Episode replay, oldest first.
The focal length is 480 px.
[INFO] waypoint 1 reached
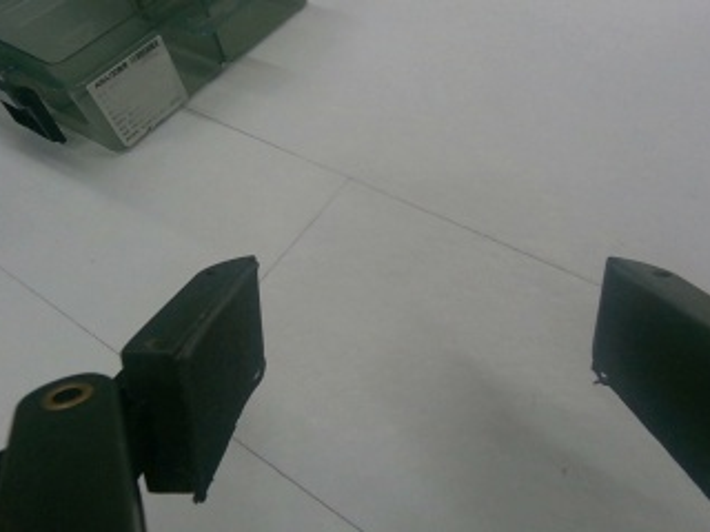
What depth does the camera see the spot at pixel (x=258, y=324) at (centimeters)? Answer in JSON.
{"result_cm": 9.4}
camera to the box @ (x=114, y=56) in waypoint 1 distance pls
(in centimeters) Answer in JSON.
{"result_cm": 17.5}
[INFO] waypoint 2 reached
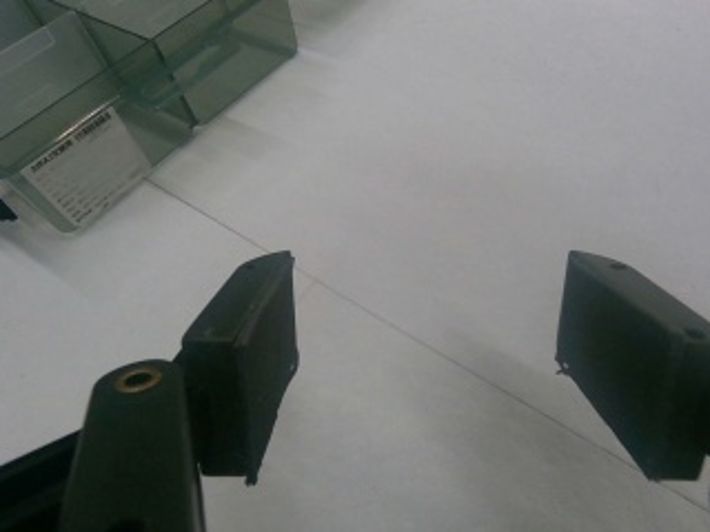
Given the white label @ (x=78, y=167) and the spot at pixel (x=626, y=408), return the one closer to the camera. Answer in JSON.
{"result": "spot at pixel (x=626, y=408)"}
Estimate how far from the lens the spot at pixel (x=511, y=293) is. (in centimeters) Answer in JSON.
{"result_cm": 13.9}
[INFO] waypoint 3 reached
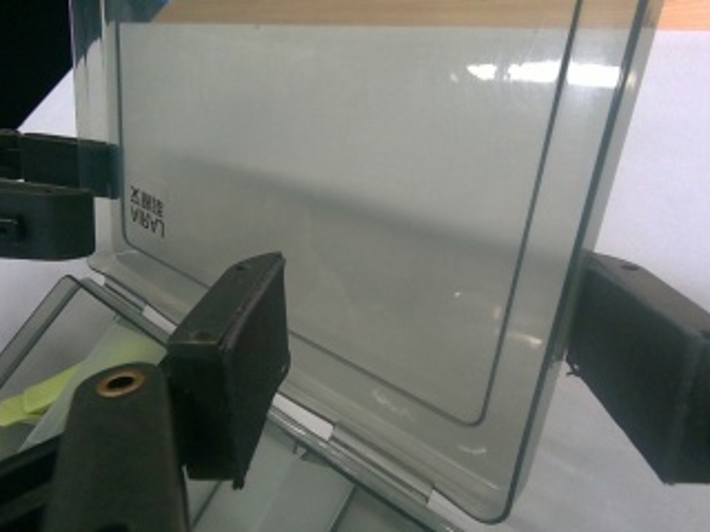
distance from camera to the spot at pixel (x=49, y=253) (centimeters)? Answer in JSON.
{"result_cm": 14.7}
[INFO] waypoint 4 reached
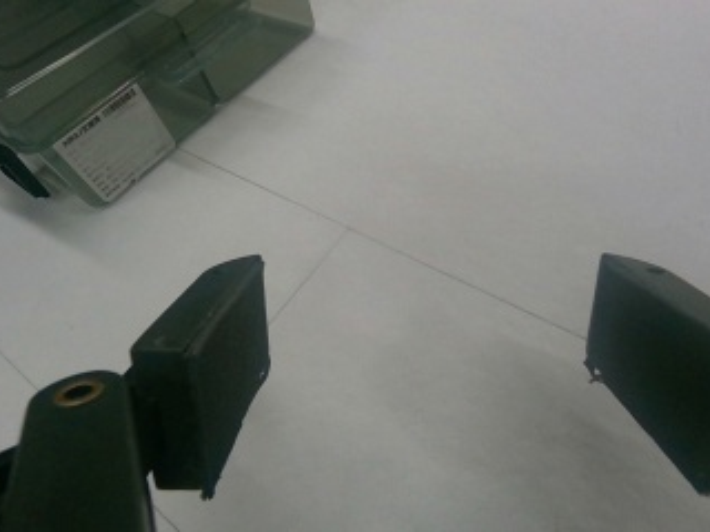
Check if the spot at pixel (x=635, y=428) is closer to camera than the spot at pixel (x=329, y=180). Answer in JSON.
{"result": true}
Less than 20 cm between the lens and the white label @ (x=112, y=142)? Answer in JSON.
{"result": true}
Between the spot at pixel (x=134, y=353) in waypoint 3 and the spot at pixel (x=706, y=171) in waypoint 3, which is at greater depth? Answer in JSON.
{"result": "spot at pixel (x=134, y=353) in waypoint 3"}
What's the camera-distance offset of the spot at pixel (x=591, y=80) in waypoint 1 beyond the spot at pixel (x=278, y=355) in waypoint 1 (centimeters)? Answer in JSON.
{"result_cm": 5.1}
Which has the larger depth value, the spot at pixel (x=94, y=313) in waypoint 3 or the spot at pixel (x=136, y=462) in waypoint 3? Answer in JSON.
{"result": "spot at pixel (x=94, y=313) in waypoint 3"}
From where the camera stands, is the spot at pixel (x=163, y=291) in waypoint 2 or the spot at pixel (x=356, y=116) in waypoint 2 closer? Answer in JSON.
{"result": "spot at pixel (x=163, y=291) in waypoint 2"}
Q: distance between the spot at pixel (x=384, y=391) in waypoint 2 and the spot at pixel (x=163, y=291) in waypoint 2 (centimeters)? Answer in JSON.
{"result_cm": 8.0}
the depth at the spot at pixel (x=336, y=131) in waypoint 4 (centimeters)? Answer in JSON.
{"result_cm": 18.5}
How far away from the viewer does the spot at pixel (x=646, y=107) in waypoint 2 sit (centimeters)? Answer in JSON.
{"result_cm": 17.0}
